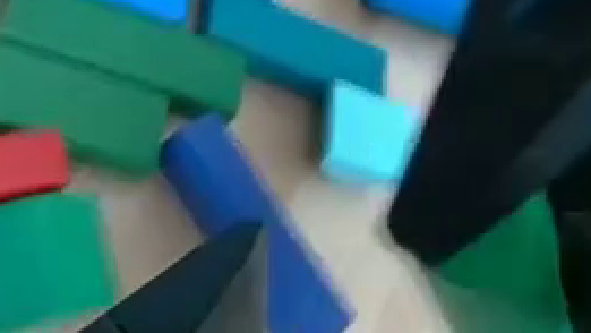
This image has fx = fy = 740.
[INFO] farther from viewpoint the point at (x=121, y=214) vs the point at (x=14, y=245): point at (x=121, y=214)
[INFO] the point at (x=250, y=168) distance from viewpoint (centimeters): 22
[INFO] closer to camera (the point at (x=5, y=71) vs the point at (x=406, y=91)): point at (x=5, y=71)
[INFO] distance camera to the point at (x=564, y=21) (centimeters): 11
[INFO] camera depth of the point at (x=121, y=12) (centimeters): 22
